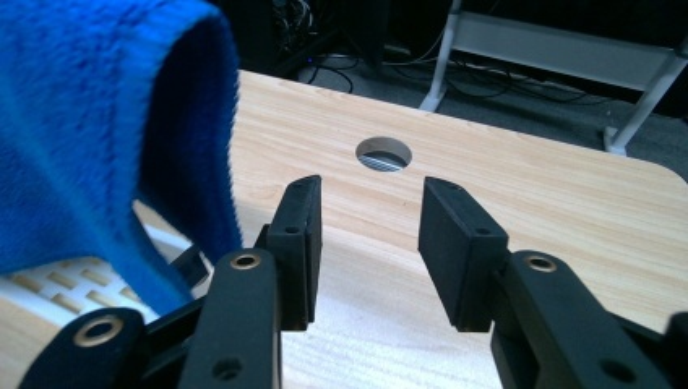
Prompt: How far does the camera sit from the spot at (563, 183) (m)? No need to be exact. Leave out the unit.
Response: 0.30

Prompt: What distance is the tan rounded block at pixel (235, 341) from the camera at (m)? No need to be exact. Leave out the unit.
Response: Tan rounded block not visible

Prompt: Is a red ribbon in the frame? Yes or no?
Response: No

Prompt: Is it the spot at (357, 308) or the spot at (378, 205) that's farther from the camera?
Response: spot at (378, 205)

